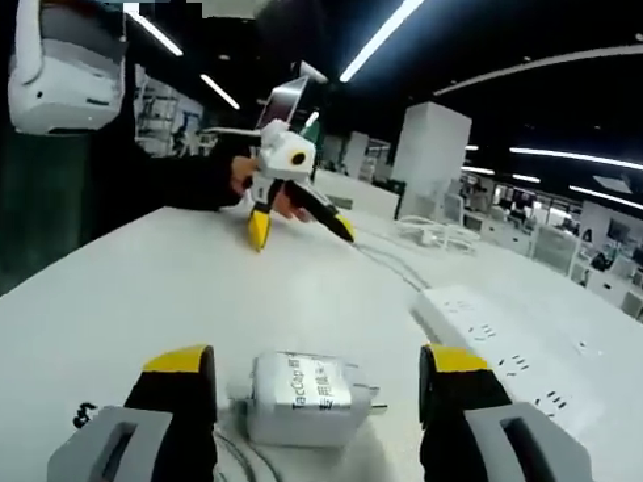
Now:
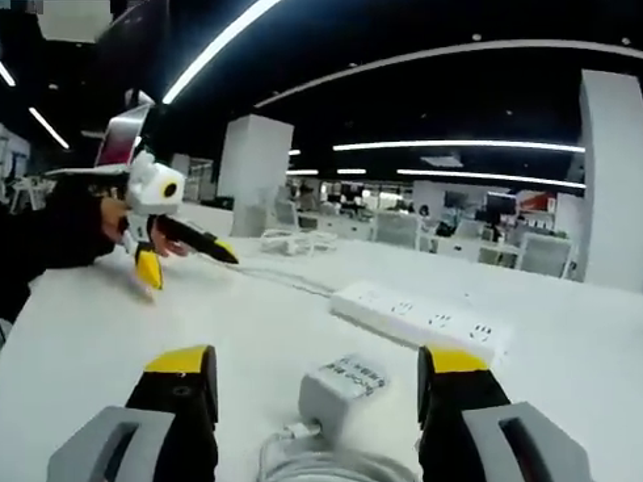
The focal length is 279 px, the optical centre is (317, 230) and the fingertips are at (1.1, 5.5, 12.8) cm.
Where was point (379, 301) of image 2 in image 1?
[464, 315]
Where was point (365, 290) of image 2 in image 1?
[457, 298]
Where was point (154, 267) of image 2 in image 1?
[262, 227]
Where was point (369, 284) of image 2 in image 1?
[467, 292]
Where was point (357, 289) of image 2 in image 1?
[449, 293]
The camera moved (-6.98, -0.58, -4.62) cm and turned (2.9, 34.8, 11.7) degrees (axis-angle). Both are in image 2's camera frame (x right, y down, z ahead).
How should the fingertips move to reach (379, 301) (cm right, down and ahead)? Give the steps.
In image 1: (464, 315)
Lens distortion: too large to triangulate
Depth by eye ≈ 29.9 cm
Right of the camera ≈ 7.0 cm
Down from the camera ≈ 7.9 cm
From the fingertips = (right, down, depth) - fingertips = (7.0, 7.9, 29.9) - (1.1, 5.5, 12.8) = (5.9, 2.4, 17.1) cm
Between the fingers? no
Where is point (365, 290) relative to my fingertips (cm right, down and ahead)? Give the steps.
In image 1: (457, 298)
Lens distortion: too large to triangulate
Depth by eye ≈ 32.7 cm
Right of the camera ≈ 5.8 cm
Down from the camera ≈ 7.3 cm
From the fingertips = (right, down, depth) - fingertips = (5.8, 7.3, 32.7) - (1.1, 5.5, 12.8) = (4.7, 1.8, 19.9) cm
Between the fingers? no
